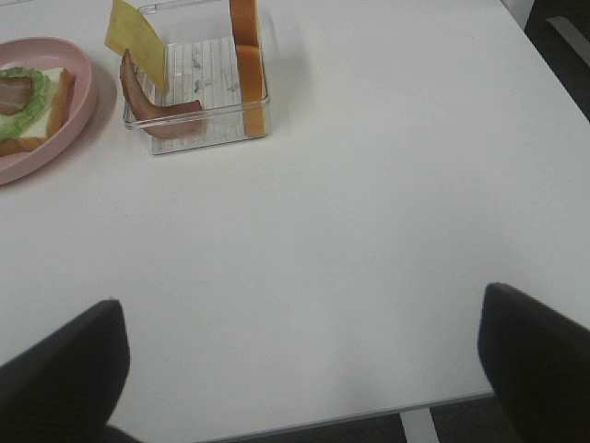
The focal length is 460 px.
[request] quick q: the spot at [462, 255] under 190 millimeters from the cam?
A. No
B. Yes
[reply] A
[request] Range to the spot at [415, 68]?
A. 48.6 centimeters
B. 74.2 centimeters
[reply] A
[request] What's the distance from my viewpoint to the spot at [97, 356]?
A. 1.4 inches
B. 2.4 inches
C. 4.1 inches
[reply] C
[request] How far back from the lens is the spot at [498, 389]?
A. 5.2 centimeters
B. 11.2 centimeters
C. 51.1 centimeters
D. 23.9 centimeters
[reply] B
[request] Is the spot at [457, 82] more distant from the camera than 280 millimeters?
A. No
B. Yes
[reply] B
